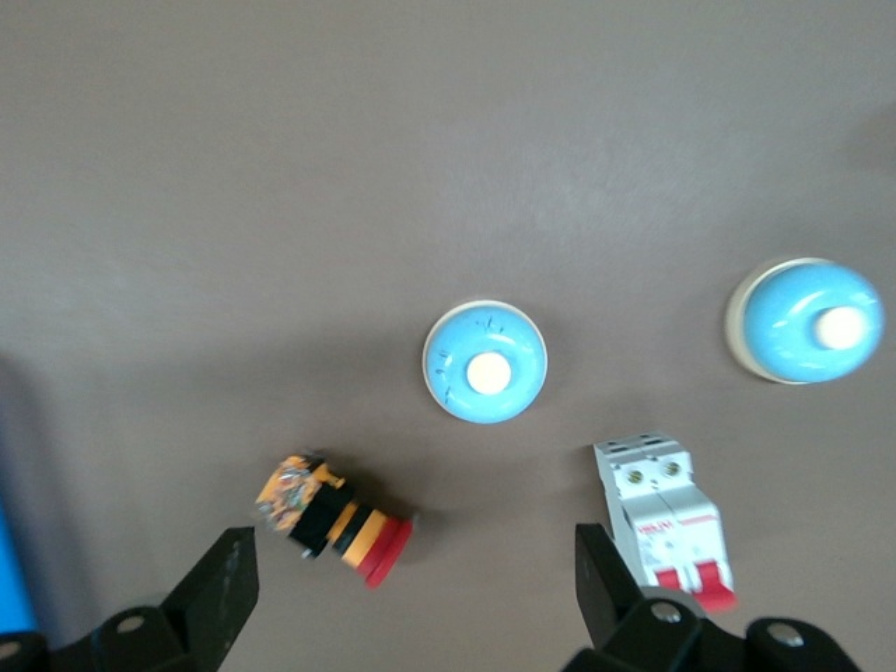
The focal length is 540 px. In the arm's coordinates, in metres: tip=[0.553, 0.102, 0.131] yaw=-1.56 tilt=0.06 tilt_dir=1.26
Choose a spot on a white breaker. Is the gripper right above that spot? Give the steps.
White breaker: pixel (667, 524)
Where the gripper would land: (443, 423)
Gap right in the image ≈ 0.100 m
Gap up in the image ≈ -0.028 m
Image right, in the arm's axes = (cos(yaw), sin(yaw)) = (cos(-1.56), sin(-1.56)) = (0.011, -1.000)
Image up, in the arm's axes = (-sin(yaw), cos(yaw)) = (1.000, 0.011)
Move = gap right * image right + gap up * image up = 0.100 * (0.011, -1.000) + (-0.028) * (1.000, 0.011) = (-0.027, -0.100) m
New position = tip + move = (0.553, 0.102) + (-0.027, -0.100) = (0.526, 0.002) m
Length of the move = sqrt((-0.027)^2 + (-0.100)^2) = 0.104 m
Lined up (within 0.02 m)? 0.104 >= 0.02, so no
